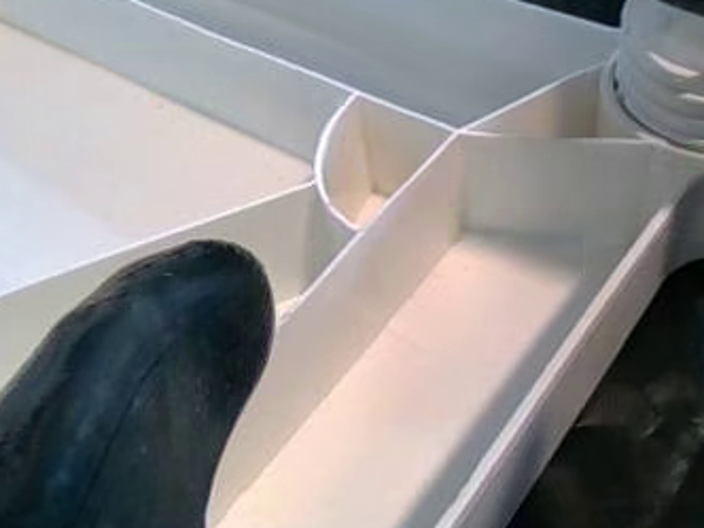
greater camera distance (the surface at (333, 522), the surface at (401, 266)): the surface at (401, 266)
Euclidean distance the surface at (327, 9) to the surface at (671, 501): 15.2 cm
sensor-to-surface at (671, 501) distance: 13.6 cm
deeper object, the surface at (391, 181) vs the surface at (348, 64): the surface at (348, 64)
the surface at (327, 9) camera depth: 22.7 cm
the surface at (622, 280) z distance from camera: 13.2 cm
